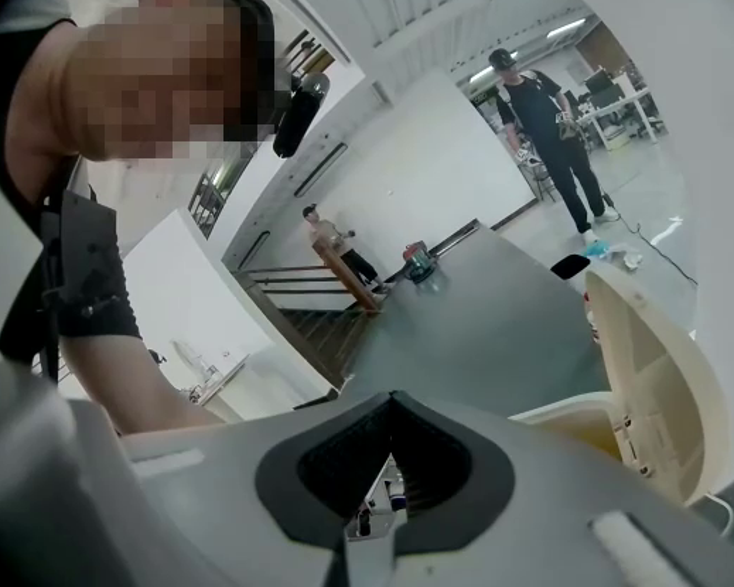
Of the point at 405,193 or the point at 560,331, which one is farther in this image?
the point at 405,193

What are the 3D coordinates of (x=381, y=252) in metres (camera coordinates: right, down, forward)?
(0.240, -0.717, 3.677)

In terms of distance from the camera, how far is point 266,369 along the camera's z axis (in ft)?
5.638

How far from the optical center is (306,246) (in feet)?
13.056

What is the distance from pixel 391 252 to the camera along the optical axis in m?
3.632

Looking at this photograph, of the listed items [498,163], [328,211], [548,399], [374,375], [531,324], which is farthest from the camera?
[328,211]

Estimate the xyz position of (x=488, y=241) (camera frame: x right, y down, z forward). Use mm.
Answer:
(1357, -594, 2128)

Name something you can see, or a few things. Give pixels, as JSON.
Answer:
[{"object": "lid", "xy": [655, 359]}]

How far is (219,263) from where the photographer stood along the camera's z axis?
60.22 inches

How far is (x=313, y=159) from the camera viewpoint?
313.8 centimetres

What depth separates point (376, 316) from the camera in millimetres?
2861

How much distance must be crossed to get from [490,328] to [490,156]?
2.973m

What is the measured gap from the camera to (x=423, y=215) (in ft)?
10.613

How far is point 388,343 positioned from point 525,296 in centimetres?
121.8

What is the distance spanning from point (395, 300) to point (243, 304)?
6.048ft

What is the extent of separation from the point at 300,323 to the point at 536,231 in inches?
132.47

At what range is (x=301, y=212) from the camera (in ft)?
12.260

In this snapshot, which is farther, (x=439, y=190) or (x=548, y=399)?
(x=439, y=190)
